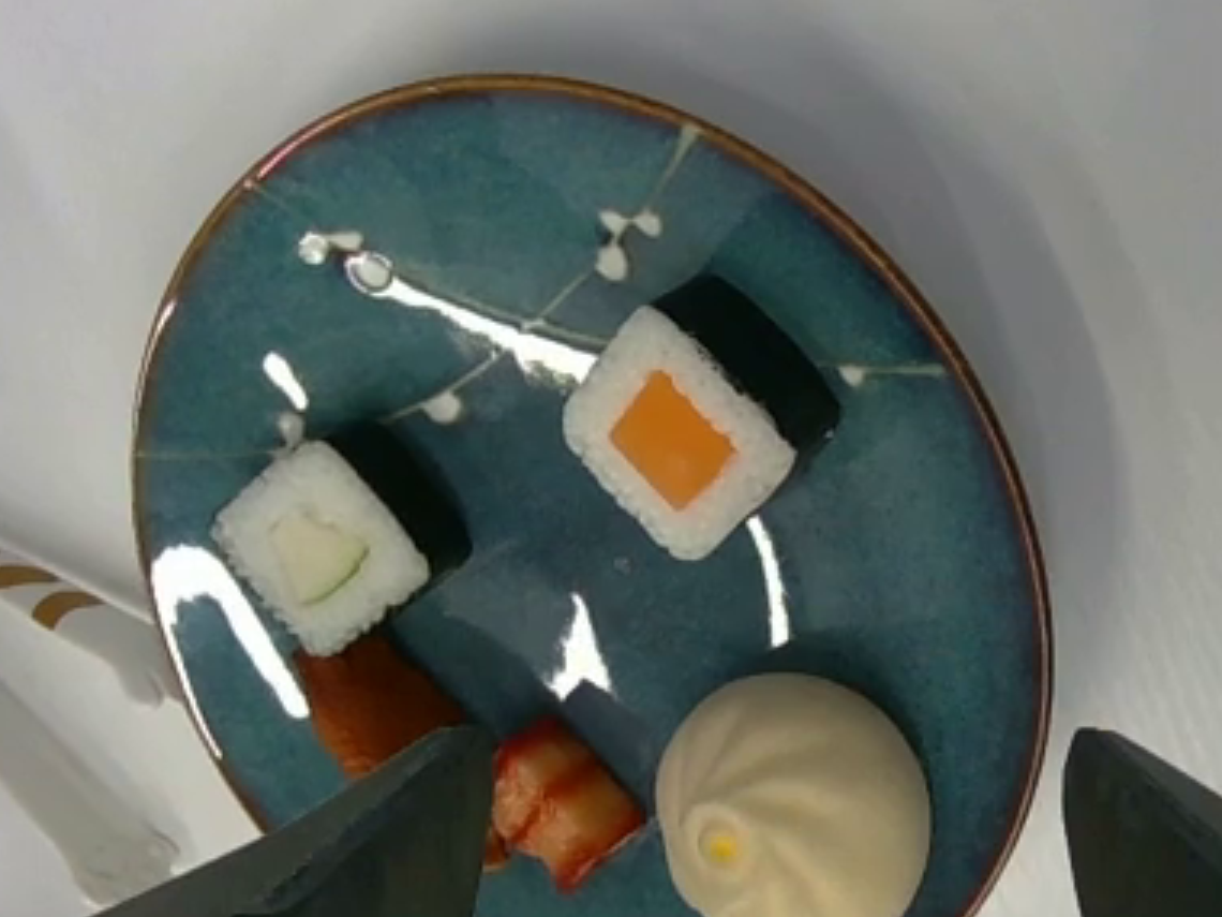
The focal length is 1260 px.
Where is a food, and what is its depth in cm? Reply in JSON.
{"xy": [792, 805], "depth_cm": 23.5}
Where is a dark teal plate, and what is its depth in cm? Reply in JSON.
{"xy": [528, 207], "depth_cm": 24.4}
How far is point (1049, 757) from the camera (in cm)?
26.3
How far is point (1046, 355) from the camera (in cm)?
23.7
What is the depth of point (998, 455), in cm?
21.6
